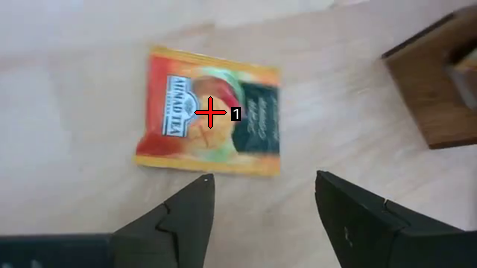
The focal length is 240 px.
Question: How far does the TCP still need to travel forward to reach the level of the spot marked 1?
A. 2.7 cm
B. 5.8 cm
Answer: A.

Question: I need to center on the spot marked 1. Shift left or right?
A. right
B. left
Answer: B.

